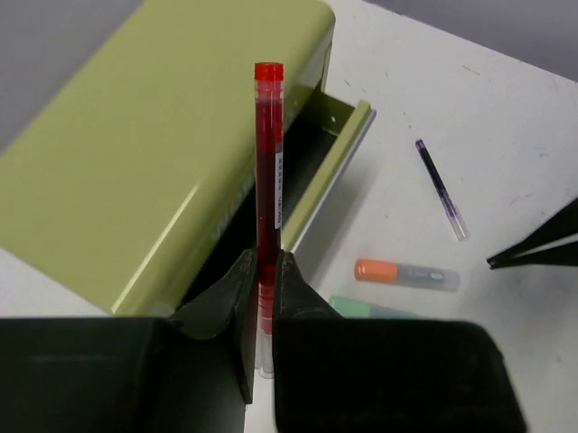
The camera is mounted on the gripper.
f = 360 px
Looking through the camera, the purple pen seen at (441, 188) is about 17.5 in away.
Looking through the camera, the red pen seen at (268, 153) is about 4.8 in away.
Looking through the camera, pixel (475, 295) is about 15.9 in away.
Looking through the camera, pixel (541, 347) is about 15.1 in away.
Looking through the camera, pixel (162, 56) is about 10.3 in away.
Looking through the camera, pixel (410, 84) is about 20.0 in away.
